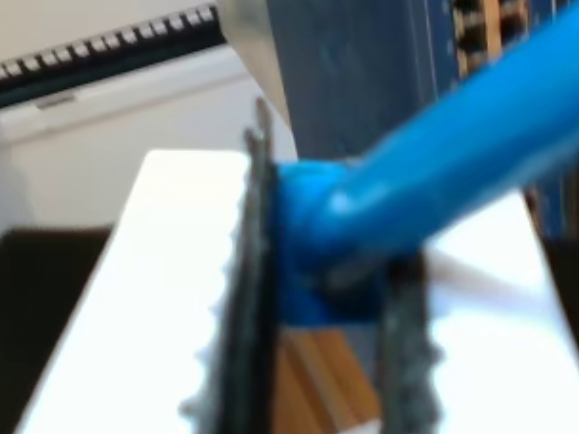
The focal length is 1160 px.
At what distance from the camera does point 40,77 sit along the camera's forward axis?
1170 mm

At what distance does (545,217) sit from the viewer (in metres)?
0.42

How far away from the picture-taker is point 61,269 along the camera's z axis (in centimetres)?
9.0

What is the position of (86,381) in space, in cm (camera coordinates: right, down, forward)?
(-1.3, 1.1, 7.6)

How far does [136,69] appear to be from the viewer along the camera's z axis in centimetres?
115.2

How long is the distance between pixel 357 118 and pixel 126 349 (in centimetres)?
41.1

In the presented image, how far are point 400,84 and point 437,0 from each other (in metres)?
0.06

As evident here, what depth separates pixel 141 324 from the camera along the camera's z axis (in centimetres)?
8.2

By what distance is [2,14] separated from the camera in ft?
8.93

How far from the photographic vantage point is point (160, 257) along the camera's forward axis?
0.09 meters

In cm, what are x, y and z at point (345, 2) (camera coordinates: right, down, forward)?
(2.2, -8.2, 44.4)

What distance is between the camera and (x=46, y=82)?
3.836 ft

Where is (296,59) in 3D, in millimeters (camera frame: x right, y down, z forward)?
(3, -78, 574)

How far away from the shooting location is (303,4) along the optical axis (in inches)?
20.28
